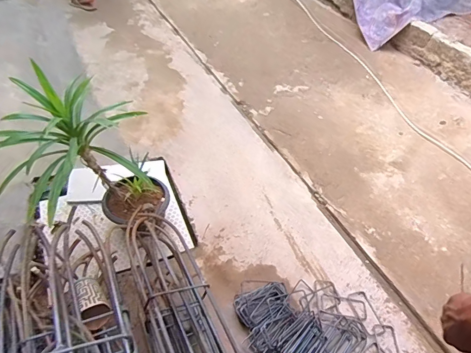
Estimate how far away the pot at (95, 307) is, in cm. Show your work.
Edges: (88, 277), (100, 330)
Physical span ≈ 11.3 cm
Span in the image = √((100 − 88)² + (330 − 277)²) = 54 px
Focal length ≈ 360 px
Distance = focal length × physical span / span in the image = 360 × 11.3 / 54 = 75.3 cm
